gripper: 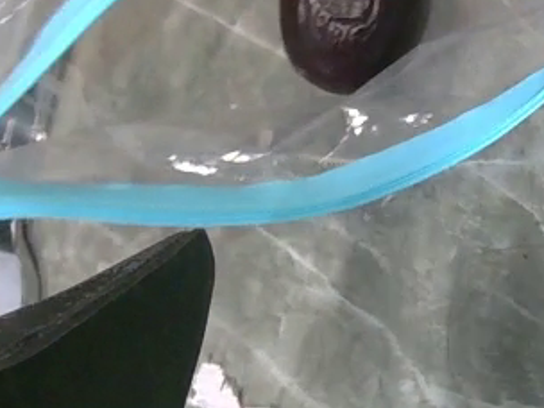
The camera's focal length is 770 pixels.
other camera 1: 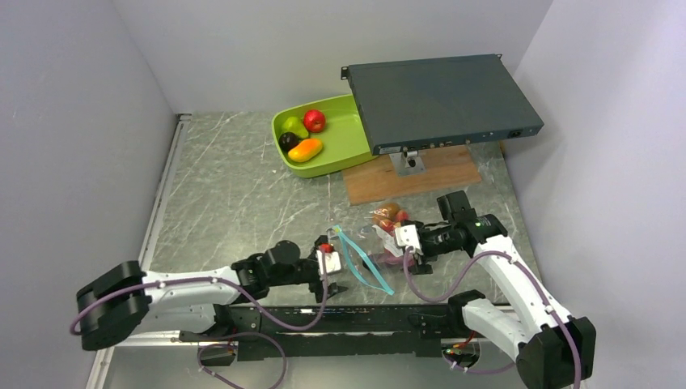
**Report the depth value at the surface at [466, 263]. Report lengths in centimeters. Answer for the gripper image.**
22.5 centimetres

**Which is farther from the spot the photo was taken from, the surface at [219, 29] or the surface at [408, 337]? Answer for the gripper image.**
The surface at [219, 29]

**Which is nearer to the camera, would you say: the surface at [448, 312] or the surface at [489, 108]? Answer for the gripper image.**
The surface at [489, 108]

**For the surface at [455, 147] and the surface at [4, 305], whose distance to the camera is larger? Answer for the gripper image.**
The surface at [4, 305]

